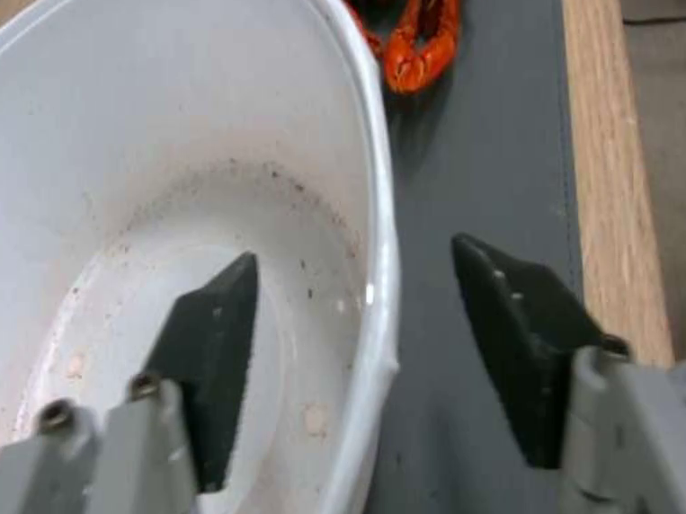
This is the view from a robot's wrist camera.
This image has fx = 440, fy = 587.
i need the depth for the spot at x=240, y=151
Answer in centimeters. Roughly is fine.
21 cm
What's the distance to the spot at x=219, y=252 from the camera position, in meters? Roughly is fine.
0.21 m
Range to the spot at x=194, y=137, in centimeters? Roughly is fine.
21 cm
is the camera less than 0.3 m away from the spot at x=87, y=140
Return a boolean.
true
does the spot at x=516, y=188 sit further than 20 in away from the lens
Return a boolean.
false
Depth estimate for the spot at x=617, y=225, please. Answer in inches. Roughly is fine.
7 in
